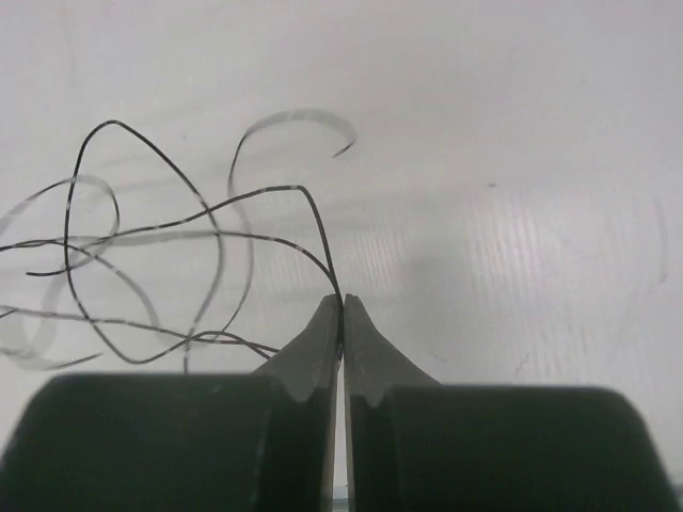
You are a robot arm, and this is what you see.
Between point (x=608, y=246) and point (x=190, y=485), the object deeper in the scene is point (x=608, y=246).
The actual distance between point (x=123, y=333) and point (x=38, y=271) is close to 10 cm.
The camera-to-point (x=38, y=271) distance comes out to 35 cm.
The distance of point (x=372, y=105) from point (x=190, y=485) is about 30 cm.
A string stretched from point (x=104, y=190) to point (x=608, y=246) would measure 38 cm.
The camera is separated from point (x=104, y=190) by 34 cm.
